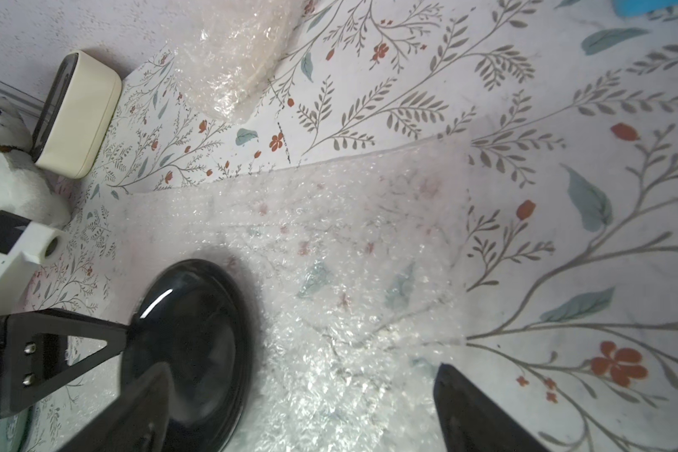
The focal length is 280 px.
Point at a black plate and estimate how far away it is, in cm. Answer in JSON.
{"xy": [190, 330], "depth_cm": 25.3}
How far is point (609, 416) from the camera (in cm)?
11.5
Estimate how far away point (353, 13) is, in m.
0.244
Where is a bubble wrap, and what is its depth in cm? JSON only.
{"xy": [244, 10], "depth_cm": 25.5}
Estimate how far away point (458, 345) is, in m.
0.149
